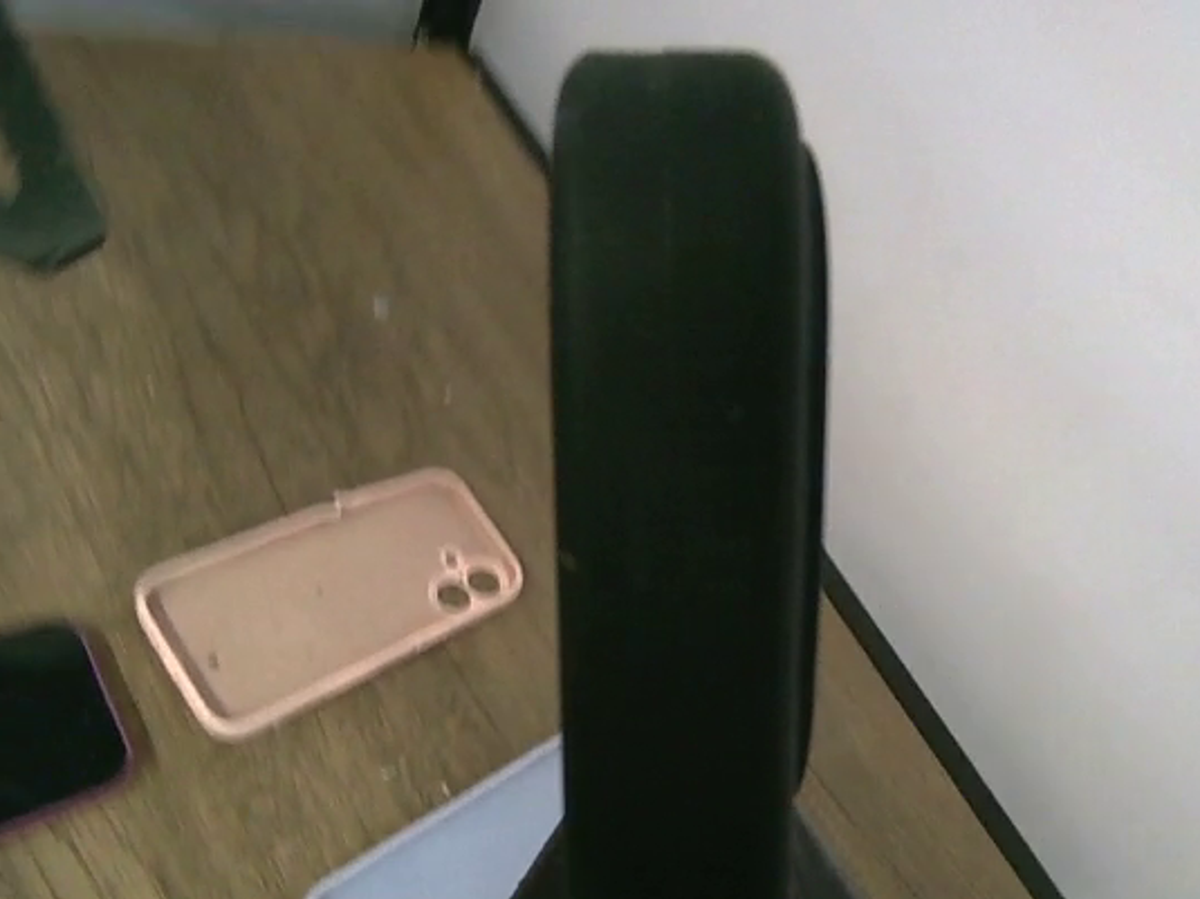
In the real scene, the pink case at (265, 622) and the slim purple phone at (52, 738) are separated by 8 cm, point to point.
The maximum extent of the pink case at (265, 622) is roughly 16 cm.
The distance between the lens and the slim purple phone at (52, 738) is 30 cm.
